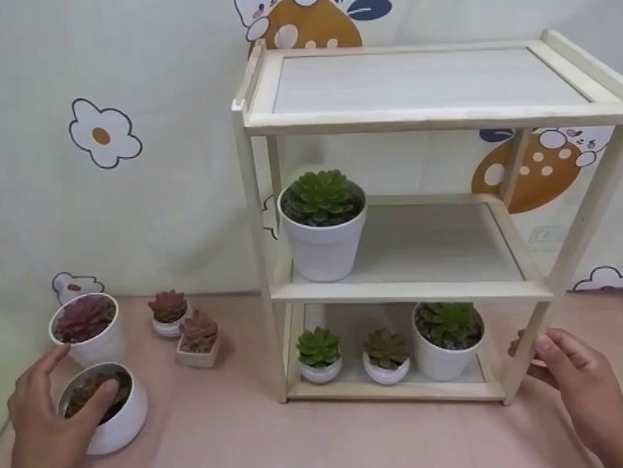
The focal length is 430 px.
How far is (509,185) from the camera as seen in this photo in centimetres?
55.1

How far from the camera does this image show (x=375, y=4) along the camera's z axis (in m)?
0.41

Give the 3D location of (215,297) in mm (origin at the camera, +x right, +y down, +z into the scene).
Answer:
(-163, 108, 730)

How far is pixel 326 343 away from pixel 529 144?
0.35 meters

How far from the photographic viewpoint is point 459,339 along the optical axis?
53.5 cm

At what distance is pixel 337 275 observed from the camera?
0.47m

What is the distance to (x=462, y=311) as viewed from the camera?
52.9 centimetres

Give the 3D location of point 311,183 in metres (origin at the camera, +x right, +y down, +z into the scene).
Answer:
(0.000, -0.048, 0.408)

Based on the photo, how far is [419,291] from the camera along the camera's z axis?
0.46 metres

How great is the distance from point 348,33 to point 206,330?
423 mm

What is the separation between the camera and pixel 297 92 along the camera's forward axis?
36.2 centimetres

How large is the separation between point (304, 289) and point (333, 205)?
0.10 meters

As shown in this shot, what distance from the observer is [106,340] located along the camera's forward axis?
670 mm

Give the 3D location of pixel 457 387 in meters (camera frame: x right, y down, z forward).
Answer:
(0.190, 0.199, 0.567)

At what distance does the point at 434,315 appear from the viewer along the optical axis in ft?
1.76

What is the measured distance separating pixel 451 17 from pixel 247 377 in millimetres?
527

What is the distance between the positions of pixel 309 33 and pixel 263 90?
0.12m

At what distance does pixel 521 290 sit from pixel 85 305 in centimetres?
55.7
